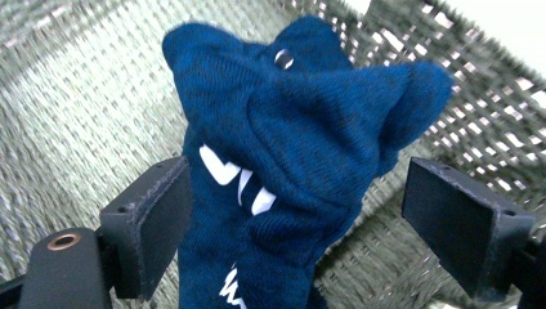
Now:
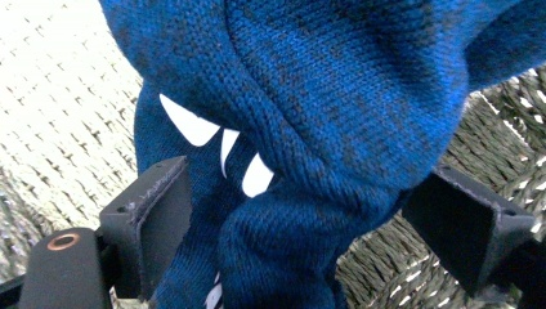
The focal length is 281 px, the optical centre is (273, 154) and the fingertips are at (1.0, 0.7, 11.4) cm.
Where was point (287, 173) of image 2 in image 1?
[276, 192]
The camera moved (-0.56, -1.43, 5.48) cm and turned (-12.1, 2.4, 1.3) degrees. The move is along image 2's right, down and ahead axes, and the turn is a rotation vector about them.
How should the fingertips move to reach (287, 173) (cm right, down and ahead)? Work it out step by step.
In image 1: (276, 192)
Lens distortion: small
With the camera's turn undone = (276, 192) rotated by (12.1, -2.4, -1.3) degrees = (264, 132)
Disparity in y = 132 - 173 = -41 px
Pixels from centre = 132 - 154 = -22 px
Depth = (focal length × move down - pixels from centre × move ahead) / disparity = (281 × (-1.43) - (-22) × 5.48) / (-41) = (-401.83 - (-120.56)) / (-41) = -281.27 / (-41) = 6.9 cm
Right of the camera = (x - centre x) × depth / focal length = (287 - 273) × 6.9 / 281 = 0.3 cm
Down from the camera = (y - centre y) × depth / focal length = (173 - 154) × 6.9 / 281 = 0.5 cm
Offset = (right, down, depth) - fingertips = (0.3, 0.5, 6.9) - (1.0, 0.7, 11.4) = (-0.7, -0.2, -4.5) cm
Would closing now pinch that exact spot? maybe
